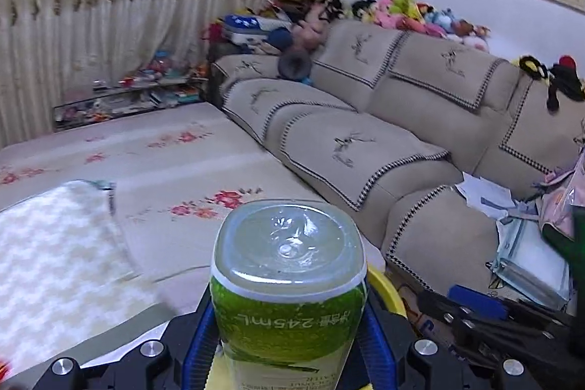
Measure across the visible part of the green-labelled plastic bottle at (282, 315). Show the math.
Actual span: about 4.8 cm
Opposite edges: (214, 315), (362, 315)
Apparent span = 362 - 214 = 148 px
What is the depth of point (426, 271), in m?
0.875
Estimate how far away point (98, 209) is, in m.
0.376
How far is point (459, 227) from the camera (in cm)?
82.1
